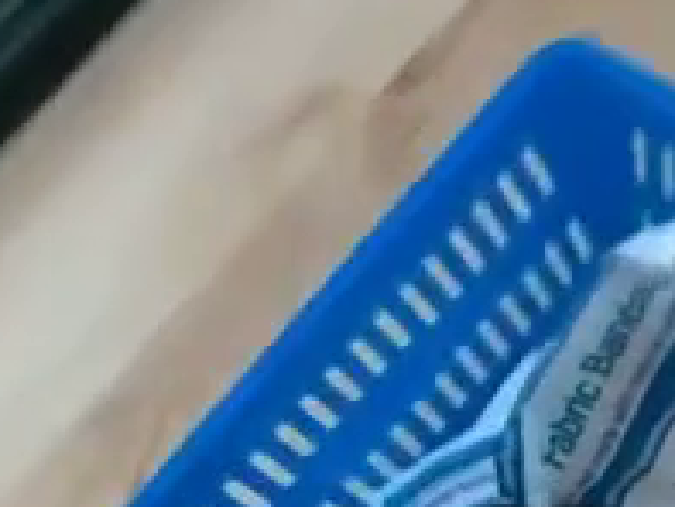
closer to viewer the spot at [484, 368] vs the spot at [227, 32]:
the spot at [484, 368]
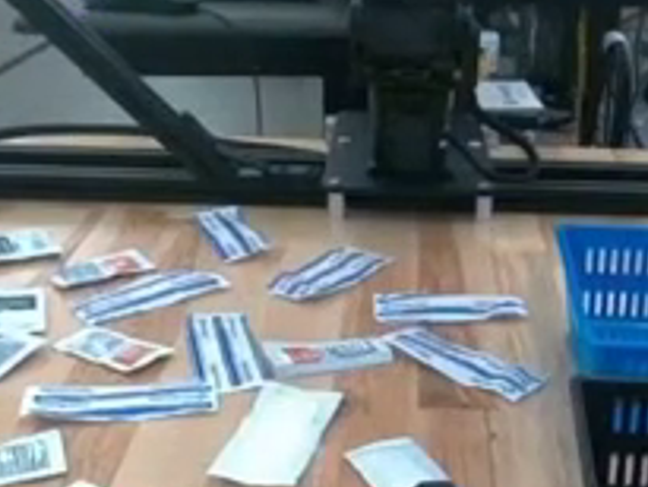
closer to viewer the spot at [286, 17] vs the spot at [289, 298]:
the spot at [289, 298]
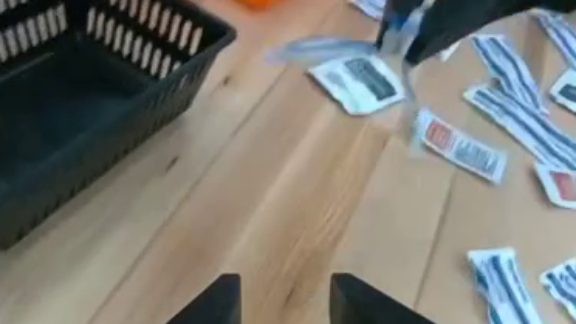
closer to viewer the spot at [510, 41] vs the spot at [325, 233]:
the spot at [325, 233]
